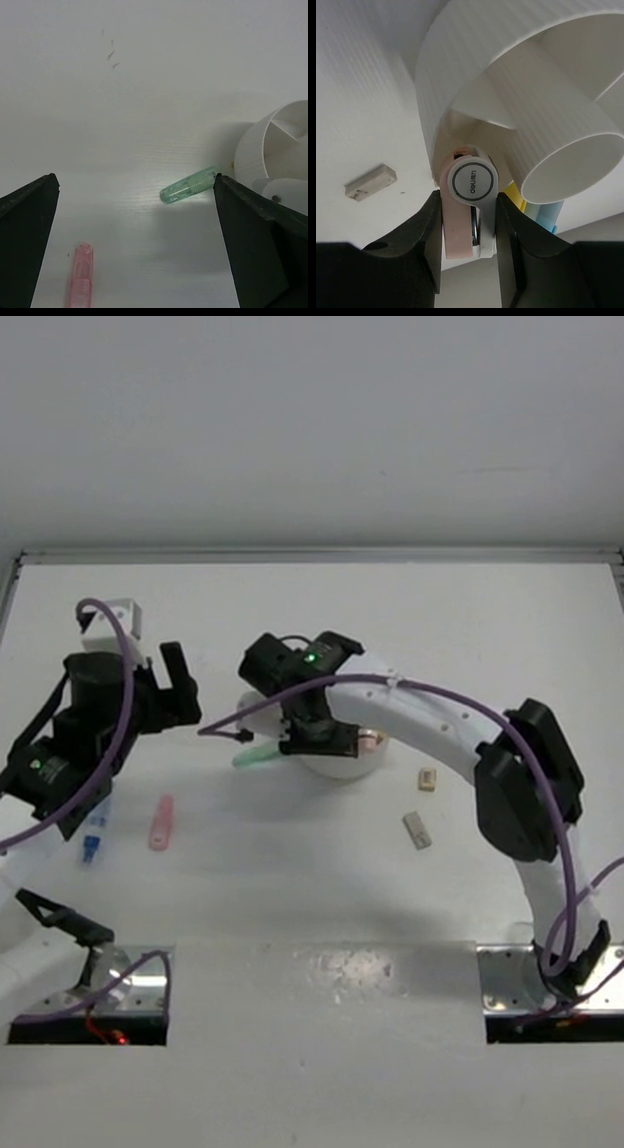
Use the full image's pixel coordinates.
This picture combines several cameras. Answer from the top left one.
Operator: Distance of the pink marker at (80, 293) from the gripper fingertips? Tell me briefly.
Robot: The straight-line distance between the gripper tips and the pink marker at (80, 293) is 24.3 cm.
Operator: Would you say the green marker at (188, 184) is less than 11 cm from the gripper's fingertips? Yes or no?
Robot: no
